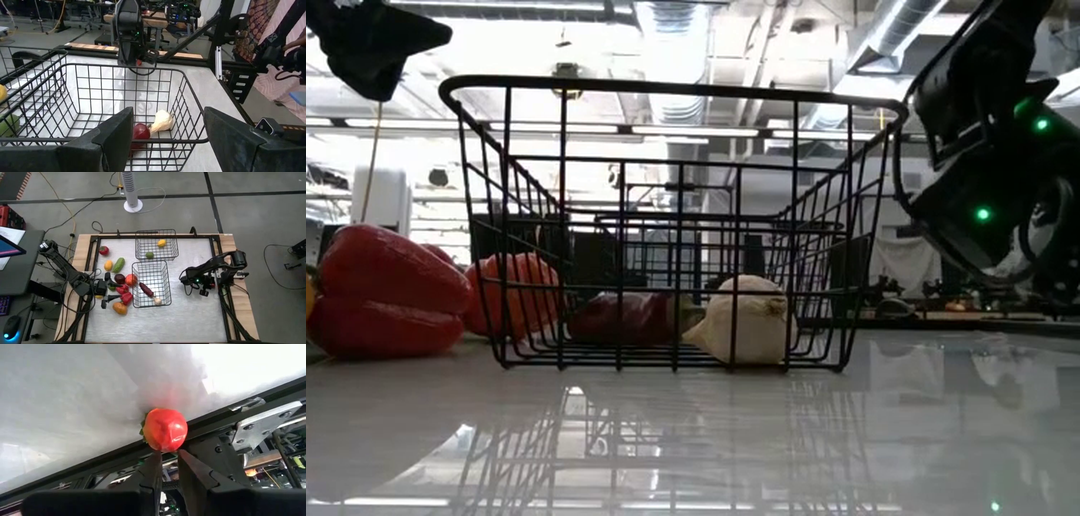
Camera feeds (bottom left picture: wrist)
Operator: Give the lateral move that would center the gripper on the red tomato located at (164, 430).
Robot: left 0.4 cm
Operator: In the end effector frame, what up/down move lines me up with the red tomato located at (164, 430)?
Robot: up 2.0 cm
